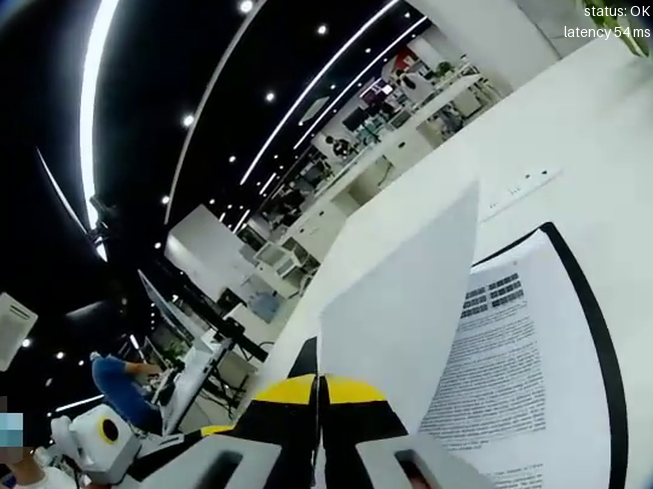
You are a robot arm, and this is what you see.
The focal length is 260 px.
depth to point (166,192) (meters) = 3.60
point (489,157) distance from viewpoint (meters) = 0.45
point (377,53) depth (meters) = 5.17
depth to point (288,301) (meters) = 3.69
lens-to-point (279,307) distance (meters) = 3.81
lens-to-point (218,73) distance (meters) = 2.16
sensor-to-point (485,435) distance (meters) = 0.12
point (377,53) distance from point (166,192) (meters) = 5.93
